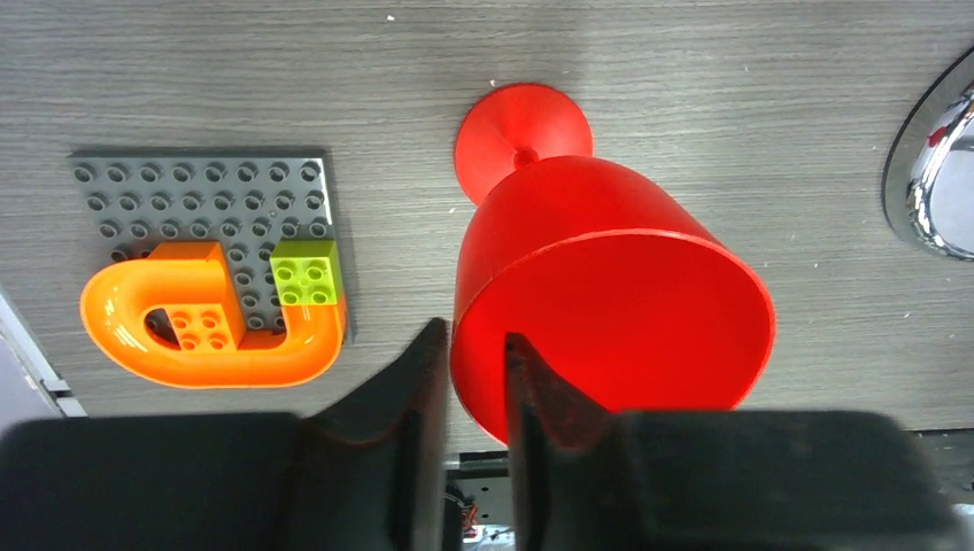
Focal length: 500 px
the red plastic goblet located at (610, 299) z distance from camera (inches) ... 7
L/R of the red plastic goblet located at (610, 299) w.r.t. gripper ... right
